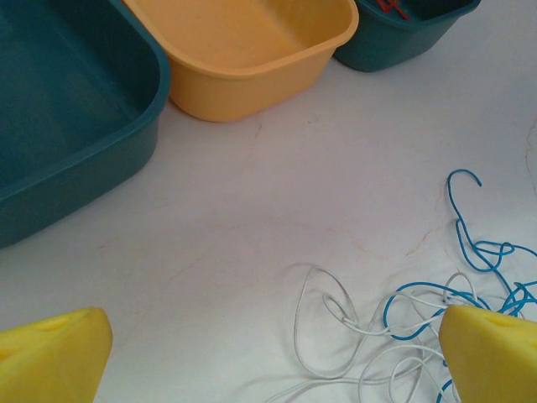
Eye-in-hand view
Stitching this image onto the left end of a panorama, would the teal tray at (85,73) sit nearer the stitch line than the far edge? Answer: no
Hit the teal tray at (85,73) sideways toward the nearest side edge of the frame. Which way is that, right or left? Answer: left
